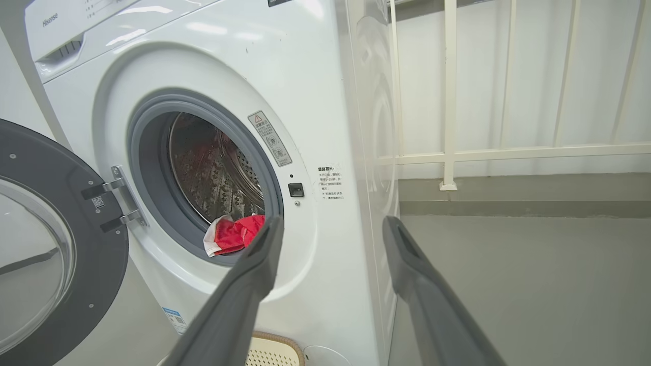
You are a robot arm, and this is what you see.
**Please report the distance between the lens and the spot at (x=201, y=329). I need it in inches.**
2.2 inches

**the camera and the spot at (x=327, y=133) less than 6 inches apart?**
No

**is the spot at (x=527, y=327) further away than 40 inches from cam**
No

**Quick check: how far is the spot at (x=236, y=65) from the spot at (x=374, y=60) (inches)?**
8.2 inches

